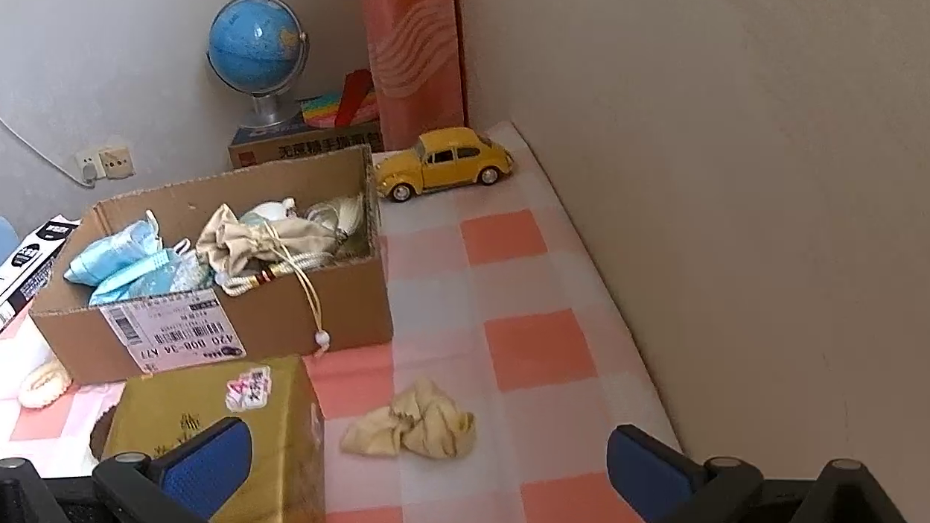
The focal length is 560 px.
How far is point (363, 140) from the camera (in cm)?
106.2
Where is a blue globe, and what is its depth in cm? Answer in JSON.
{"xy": [258, 40], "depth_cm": 95.2}
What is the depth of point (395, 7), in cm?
75.1
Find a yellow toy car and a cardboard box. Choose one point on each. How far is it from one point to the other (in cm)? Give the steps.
Yellow toy car: at (448, 158), depth ≈ 44.0 cm
Cardboard box: at (270, 319), depth ≈ 30.0 cm
Gap across the image ≈ 16.1 cm
Depth gap = 44.0 - 30.0 = 14.0 cm
Distance = √(gap across the image² + depth gap²) = √(16.1² + 14.0²) = 21.3 cm
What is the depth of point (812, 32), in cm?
12.1
